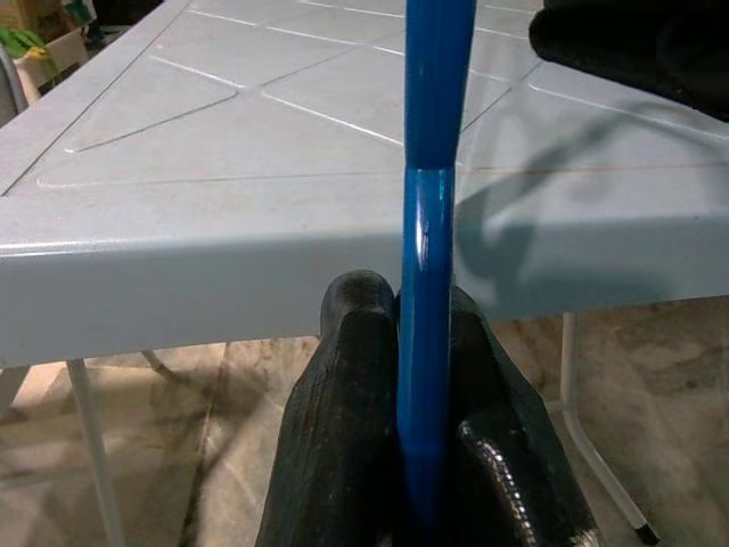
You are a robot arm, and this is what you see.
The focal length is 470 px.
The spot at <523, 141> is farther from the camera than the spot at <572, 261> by 3.7 centimetres.
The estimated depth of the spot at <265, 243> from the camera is 13.3 centimetres.
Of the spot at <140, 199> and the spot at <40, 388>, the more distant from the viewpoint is the spot at <40, 388>.
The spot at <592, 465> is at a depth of 78.5 centimetres.
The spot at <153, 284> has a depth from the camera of 13.4 centimetres.
